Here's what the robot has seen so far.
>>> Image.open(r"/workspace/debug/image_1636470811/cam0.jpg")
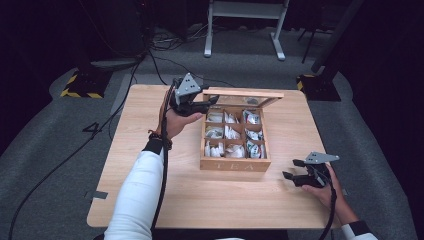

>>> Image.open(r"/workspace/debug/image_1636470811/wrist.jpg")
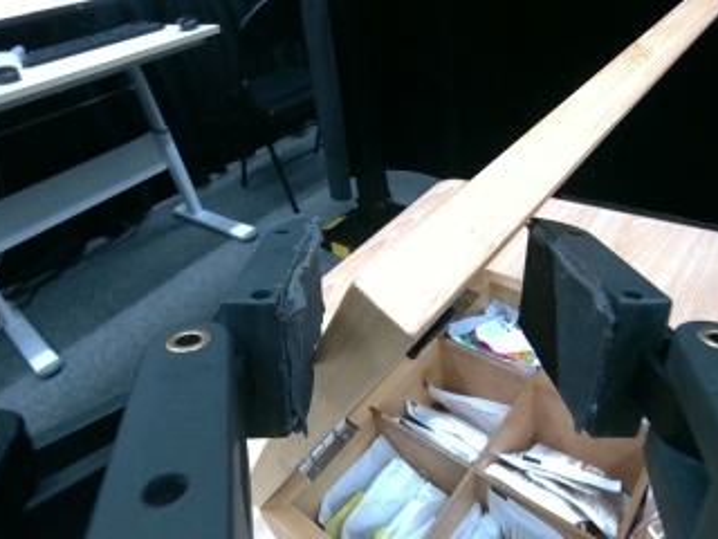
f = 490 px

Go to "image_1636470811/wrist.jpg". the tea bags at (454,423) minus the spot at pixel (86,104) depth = -1.54 meters
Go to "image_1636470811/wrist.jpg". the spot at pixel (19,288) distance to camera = 1.89 meters
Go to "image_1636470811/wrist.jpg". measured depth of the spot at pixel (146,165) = 1.97 meters
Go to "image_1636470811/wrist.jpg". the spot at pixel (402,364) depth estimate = 0.31 meters
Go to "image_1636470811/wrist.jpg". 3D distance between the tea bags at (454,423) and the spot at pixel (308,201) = 1.83 meters
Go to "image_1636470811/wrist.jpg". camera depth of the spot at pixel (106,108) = 1.90 meters
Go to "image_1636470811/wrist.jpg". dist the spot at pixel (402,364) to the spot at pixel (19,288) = 2.05 meters
